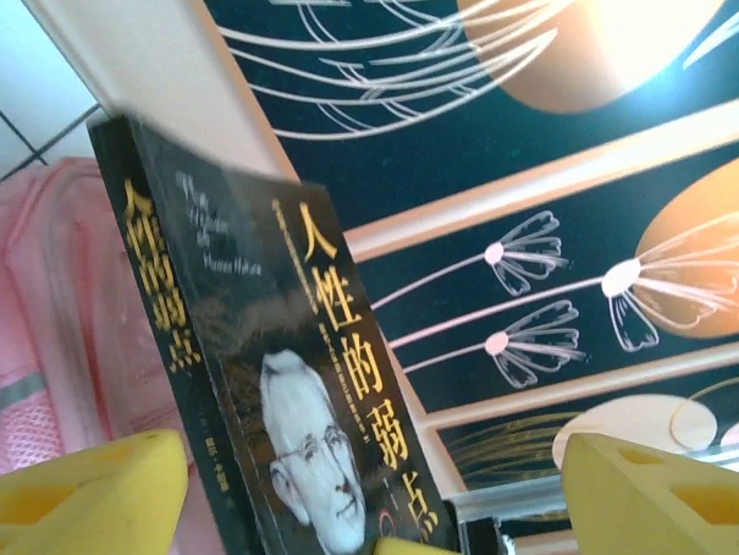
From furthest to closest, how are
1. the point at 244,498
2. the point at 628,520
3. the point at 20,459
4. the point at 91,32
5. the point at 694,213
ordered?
the point at 694,213, the point at 91,32, the point at 20,459, the point at 244,498, the point at 628,520

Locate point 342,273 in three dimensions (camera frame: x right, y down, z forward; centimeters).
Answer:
(-1.4, -0.2, 25.3)

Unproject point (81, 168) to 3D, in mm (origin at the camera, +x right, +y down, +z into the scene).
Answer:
(-158, -60, 261)

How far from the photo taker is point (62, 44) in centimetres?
39.0

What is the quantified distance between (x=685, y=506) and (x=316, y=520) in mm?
117

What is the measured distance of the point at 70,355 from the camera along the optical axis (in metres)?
0.23

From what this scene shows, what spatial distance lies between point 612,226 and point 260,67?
15.75 inches

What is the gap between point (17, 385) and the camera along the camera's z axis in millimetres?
215

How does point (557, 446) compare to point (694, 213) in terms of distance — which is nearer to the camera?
point (694, 213)

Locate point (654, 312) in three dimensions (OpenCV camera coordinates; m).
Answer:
(0.360, 0.044, 0.608)

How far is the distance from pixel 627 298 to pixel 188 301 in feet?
1.93

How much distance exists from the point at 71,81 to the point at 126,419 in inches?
11.46

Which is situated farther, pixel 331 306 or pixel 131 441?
pixel 331 306

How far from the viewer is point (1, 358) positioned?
8.35 inches

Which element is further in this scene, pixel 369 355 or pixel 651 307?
pixel 651 307

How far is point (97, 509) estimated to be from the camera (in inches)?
2.54

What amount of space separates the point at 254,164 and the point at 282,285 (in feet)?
1.07

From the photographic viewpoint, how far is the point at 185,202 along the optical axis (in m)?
0.15

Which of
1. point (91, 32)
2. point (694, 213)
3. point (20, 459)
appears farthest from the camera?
point (694, 213)

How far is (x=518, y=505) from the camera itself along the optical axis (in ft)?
2.81

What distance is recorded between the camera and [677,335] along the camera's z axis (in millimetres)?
634

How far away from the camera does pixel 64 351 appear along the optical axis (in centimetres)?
22.7

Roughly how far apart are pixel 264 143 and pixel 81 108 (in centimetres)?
15.6
